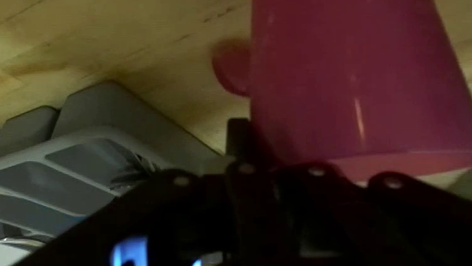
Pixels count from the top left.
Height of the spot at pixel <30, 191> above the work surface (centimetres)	3.7
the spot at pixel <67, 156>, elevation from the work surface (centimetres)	3.3
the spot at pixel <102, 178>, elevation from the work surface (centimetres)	3.7
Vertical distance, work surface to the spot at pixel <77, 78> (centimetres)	0.0
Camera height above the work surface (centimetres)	15.0
